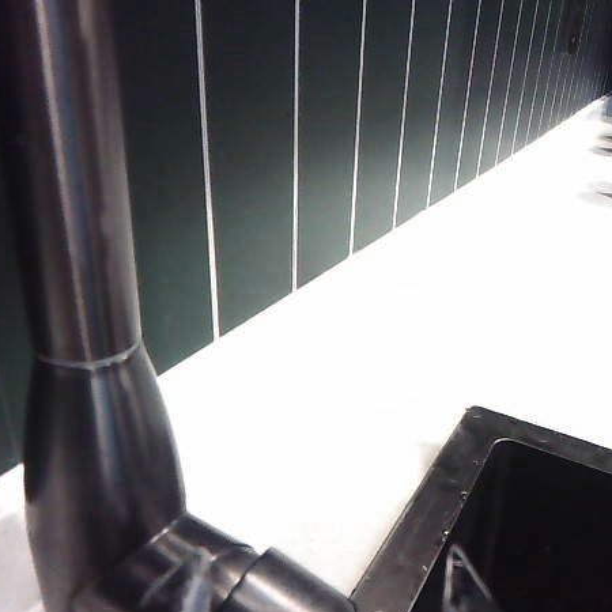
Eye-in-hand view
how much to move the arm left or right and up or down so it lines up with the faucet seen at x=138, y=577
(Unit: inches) left: 2.2 inches, then down: 2.2 inches
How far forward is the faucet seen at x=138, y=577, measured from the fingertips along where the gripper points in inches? around 1.7 inches
